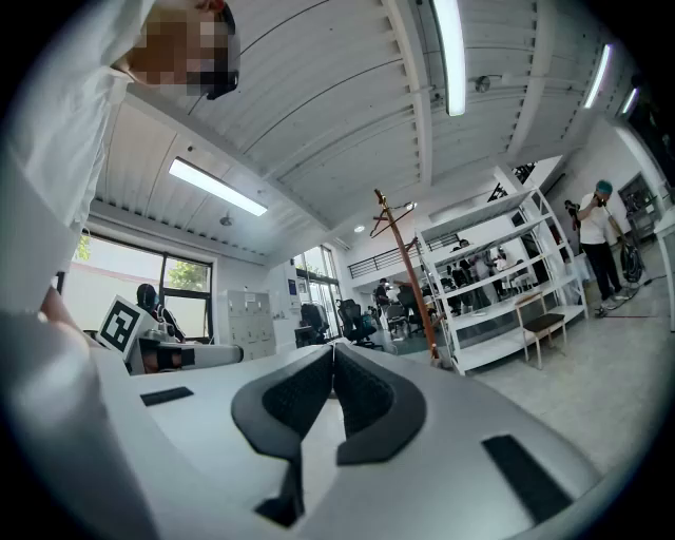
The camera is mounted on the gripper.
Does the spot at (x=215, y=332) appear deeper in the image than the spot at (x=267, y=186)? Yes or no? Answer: Yes
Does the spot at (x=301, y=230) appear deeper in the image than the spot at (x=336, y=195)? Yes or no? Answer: Yes
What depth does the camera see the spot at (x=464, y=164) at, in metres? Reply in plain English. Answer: 2.04 m or so.
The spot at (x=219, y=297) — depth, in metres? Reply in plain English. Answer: Looks like 2.52 m.
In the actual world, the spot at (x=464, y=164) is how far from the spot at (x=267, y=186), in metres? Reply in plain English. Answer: Roughly 3.23 m.
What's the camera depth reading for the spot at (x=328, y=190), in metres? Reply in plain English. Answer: 2.28 m, roughly.
